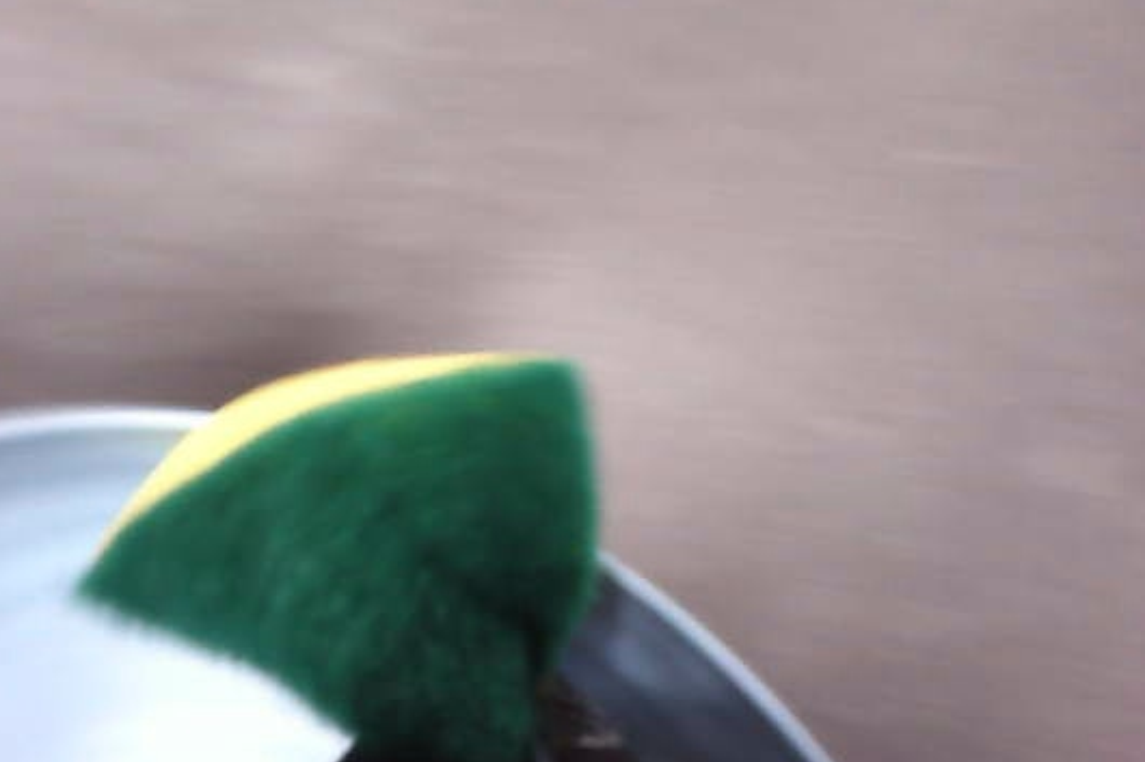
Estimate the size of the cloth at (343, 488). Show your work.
True size ≈ 4.8 cm
Edges: (211, 419), (582, 614)
Apparent size = √((582 − 211)² + (614 − 419)²) = 419 px
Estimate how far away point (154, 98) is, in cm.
38.1
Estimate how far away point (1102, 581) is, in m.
0.316
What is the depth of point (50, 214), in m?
0.354
